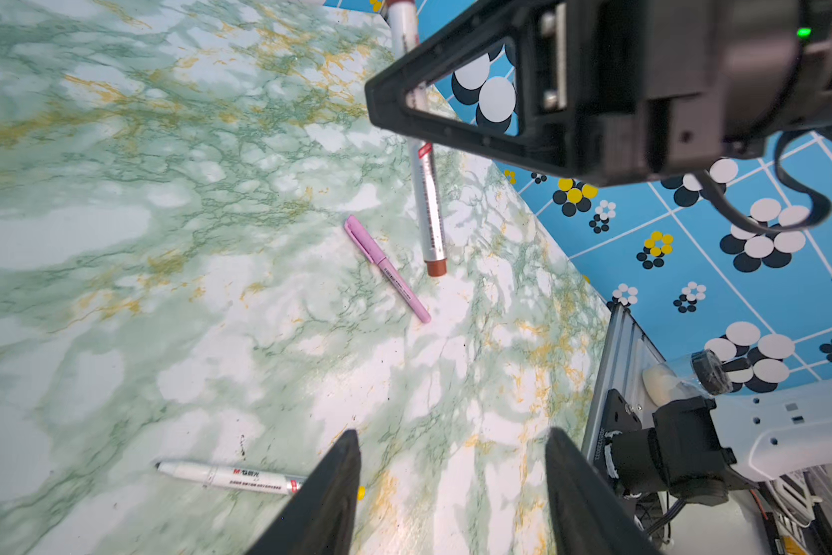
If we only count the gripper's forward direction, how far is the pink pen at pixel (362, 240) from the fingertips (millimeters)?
262

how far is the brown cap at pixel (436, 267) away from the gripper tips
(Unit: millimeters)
68

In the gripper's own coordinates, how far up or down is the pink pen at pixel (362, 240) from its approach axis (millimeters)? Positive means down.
60

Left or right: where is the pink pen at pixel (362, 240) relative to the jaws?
left

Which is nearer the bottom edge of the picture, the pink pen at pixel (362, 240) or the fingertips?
the fingertips

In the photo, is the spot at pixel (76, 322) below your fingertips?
no

